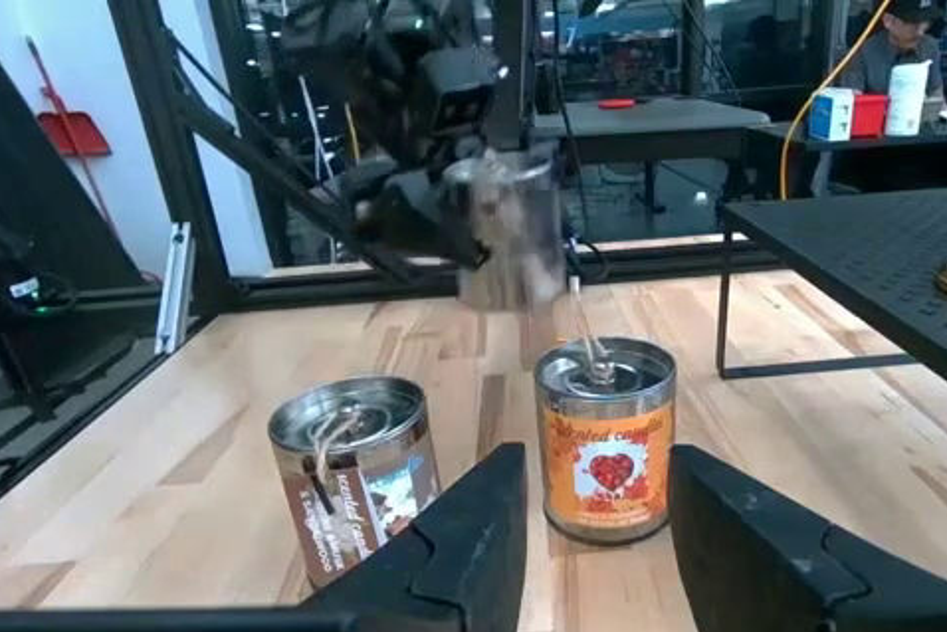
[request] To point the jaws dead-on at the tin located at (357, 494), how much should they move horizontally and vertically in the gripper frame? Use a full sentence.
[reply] To aim the arm at the tin located at (357, 494), jog it 9.2cm to the left and 10.3cm down.
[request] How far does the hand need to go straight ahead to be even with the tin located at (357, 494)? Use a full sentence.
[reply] Only counting the approach direction, the tin located at (357, 494) is forward of the fingertip plane by 15.4cm.
